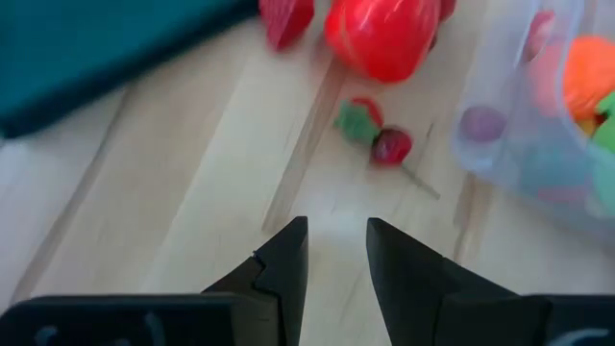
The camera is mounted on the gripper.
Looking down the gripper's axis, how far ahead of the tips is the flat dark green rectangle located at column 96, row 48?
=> Estimated 6.8 centimetres.
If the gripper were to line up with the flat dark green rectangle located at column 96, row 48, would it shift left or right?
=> The answer is left.
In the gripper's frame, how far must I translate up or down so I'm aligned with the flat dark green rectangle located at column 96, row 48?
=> It's 6.3 centimetres up.
